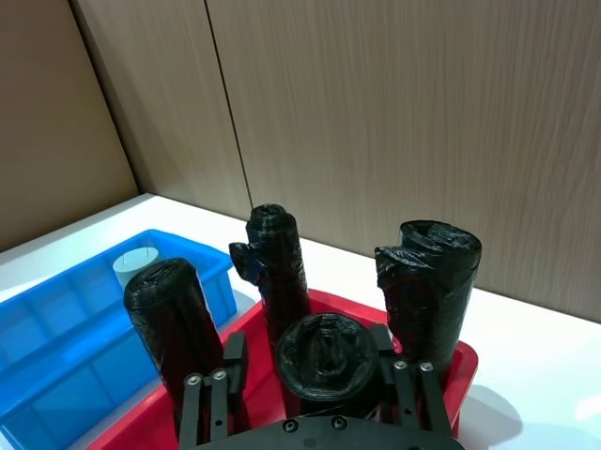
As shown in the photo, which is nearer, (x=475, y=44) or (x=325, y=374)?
(x=325, y=374)

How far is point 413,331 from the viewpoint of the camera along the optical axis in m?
0.217

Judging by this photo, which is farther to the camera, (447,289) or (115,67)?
(115,67)

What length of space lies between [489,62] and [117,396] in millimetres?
437

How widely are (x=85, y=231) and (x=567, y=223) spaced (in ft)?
2.552

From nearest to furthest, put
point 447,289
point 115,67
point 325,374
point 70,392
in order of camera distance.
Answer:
point 325,374
point 447,289
point 70,392
point 115,67

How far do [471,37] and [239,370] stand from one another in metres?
0.321

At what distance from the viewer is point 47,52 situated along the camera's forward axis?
2.280 ft

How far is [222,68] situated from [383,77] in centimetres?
25.8

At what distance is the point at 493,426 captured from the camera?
0.897ft

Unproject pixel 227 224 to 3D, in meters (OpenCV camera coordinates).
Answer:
(-0.125, -0.002, 0.649)

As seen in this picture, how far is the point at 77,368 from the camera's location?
0.294 metres

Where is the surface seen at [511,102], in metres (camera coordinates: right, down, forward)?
(0.181, -0.105, 0.312)

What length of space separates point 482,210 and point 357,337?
10.88 inches

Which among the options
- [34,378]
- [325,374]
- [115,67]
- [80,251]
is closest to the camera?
[325,374]

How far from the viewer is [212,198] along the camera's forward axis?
694mm

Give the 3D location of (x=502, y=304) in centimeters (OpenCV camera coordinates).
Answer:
(21.2, 8.2, 38.2)

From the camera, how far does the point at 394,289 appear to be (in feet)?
0.707

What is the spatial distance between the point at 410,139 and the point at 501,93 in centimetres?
9.5

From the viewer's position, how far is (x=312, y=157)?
0.487 metres

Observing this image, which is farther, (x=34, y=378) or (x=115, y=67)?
(x=115, y=67)

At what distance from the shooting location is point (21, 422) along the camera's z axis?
0.887ft

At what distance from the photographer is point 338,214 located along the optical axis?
0.498 m
